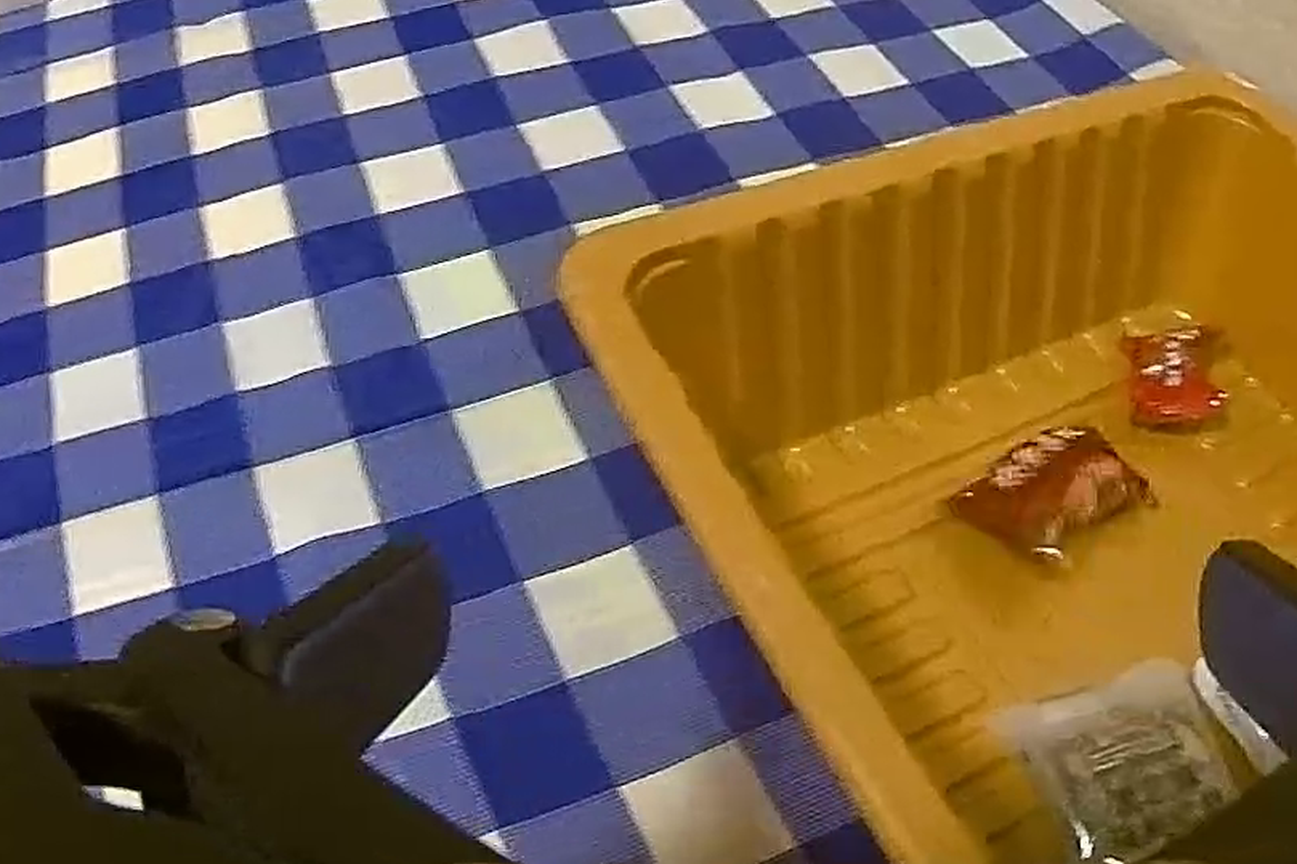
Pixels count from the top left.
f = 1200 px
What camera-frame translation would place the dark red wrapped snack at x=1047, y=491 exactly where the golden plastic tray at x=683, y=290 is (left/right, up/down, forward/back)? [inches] 3.4 inches to the left; 1.9 inches up; 0.6 inches back
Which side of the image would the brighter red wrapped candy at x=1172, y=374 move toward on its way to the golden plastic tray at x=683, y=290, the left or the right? left
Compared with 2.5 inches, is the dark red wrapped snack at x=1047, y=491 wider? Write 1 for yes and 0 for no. 0
